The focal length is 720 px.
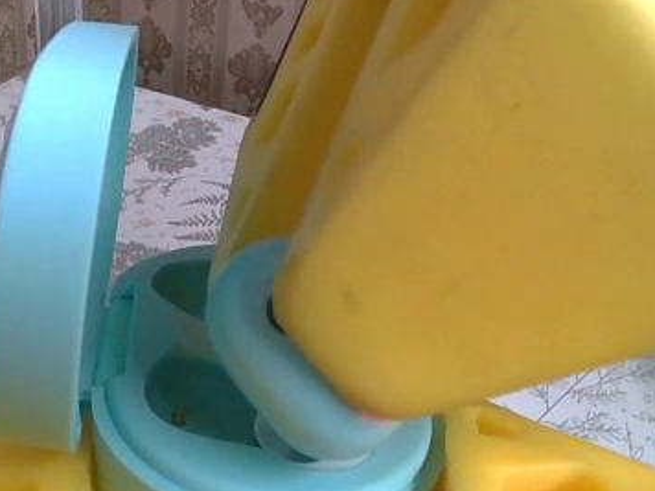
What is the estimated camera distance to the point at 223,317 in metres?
0.063

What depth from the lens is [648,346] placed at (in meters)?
0.053

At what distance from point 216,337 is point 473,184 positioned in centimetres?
2.8

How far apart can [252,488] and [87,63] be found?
40 mm

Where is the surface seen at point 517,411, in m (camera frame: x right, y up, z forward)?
(0.118, -0.103, 0.477)

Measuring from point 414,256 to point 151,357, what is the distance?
0.040 m

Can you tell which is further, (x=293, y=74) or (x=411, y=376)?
(x=293, y=74)

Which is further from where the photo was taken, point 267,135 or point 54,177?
point 267,135

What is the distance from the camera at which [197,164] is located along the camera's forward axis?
661 millimetres

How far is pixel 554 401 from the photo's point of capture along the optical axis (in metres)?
0.490

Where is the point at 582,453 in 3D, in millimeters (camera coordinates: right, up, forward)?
(25, -20, 77)

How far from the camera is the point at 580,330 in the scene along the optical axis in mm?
53

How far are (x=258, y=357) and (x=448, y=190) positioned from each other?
22 millimetres

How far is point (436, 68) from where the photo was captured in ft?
0.160

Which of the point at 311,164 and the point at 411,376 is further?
the point at 311,164

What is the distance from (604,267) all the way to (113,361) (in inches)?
2.06

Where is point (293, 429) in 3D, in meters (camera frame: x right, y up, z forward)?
(-0.003, -0.015, 0.063)

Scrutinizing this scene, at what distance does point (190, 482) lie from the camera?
2.60 inches

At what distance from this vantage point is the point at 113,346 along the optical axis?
0.268ft

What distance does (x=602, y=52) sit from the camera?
45mm
